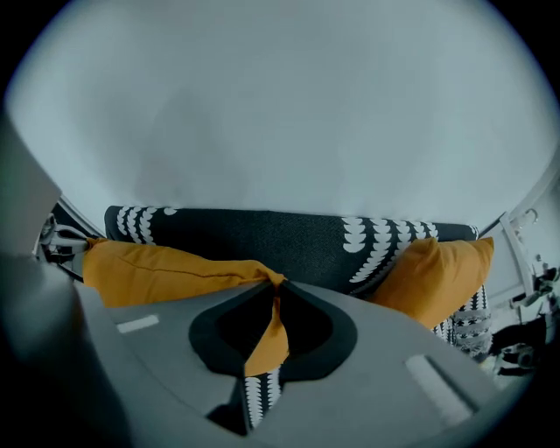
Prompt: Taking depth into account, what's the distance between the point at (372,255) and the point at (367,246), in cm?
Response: Around 3.8 centimetres, point to point.

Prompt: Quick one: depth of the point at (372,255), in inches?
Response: Around 10.4 inches.

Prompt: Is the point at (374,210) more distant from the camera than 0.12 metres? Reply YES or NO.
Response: YES

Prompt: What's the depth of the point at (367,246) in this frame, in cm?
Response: The point at (367,246) sits about 25.3 centimetres away.

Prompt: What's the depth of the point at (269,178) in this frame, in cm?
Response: Close to 21.9 centimetres.

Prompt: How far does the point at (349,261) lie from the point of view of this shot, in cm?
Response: The point at (349,261) sits about 27.2 centimetres away.

